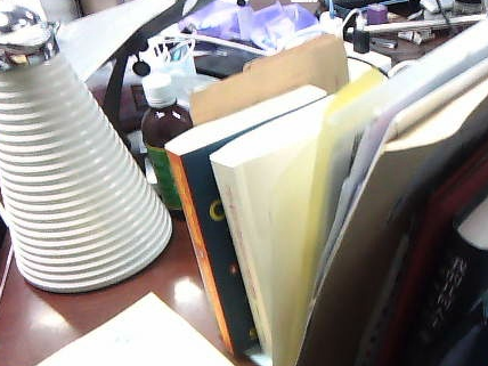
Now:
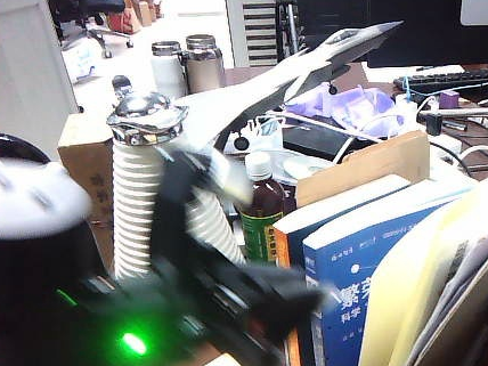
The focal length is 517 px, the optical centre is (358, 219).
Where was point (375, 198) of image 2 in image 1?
[289, 112]
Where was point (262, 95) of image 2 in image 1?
[159, 9]
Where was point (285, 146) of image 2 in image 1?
[198, 72]
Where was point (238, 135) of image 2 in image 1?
[137, 59]
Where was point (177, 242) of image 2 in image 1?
moved
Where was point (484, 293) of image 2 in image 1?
[390, 193]
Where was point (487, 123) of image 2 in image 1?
[418, 38]
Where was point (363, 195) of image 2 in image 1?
[273, 109]
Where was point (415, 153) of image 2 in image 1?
[331, 61]
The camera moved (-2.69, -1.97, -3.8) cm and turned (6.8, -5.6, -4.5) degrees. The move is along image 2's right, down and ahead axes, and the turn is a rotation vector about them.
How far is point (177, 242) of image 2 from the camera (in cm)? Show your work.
Same point in image 1: it moved, so can't triangulate
Estimated depth ≈ 30.3 cm
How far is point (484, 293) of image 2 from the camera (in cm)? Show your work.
Same point in image 1: (390, 193)
Lens distortion: small
Without the rotation = (390, 193) rotated by (-6.8, 5.6, 4.5) degrees = (441, 259)
Disparity in x = 441 − 484 = -43 px
Pixels from centre = 441 − 358 = 83 px
Depth = (focal length × move right − pixels from centre × move ahead) ÷ disparity = (517 × (-2.69) − 83 × (-3.8)) ÷ (-43) = (-1390.73 − (-315.4)) ÷ (-43) = -1075.33 ÷ (-43) = 25.0 cm
